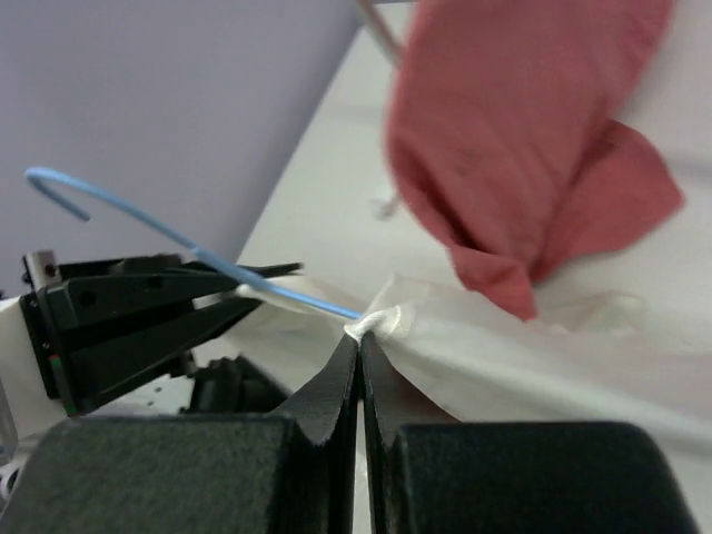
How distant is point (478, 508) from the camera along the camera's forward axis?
3.0 centimetres

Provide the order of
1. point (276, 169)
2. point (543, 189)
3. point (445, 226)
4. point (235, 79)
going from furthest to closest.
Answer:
point (276, 169), point (235, 79), point (543, 189), point (445, 226)

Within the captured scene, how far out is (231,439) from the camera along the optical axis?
0.033 metres

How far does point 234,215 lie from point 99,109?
29.3 cm

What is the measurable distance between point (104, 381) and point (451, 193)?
246 mm

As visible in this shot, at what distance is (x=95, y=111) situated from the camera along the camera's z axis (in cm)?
65.1

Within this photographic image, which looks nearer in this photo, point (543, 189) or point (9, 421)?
point (9, 421)

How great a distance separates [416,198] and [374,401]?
0.783ft

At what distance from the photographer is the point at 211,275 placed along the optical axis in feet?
0.769

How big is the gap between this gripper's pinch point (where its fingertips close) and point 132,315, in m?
0.134

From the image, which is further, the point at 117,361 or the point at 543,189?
the point at 543,189

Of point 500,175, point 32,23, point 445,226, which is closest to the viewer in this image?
point 445,226

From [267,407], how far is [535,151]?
50.9cm

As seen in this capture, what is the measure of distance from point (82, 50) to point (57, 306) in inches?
23.59

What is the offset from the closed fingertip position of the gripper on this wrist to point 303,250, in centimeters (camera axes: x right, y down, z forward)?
(-10.6, -5.8, 61.2)

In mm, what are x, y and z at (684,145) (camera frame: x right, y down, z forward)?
(353, -142, 477)

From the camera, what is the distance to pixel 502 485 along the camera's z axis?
31 millimetres

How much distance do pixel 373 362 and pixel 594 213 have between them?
1.522ft

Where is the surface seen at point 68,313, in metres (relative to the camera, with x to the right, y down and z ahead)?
(-0.133, 0.018, 0.195)

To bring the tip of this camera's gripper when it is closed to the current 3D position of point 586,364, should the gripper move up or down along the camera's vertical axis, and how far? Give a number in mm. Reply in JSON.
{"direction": "down", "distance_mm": 72}

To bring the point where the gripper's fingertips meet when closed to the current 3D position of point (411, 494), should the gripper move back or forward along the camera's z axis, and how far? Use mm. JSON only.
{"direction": "back", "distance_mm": 116}

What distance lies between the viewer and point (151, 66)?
68.4 centimetres

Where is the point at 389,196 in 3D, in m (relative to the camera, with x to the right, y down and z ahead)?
(0.038, -0.118, 0.665)

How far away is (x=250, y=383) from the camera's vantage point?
0.641 metres

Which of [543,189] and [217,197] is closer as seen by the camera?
[543,189]

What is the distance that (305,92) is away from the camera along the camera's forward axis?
89.5 cm

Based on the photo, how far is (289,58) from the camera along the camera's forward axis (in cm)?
84.4
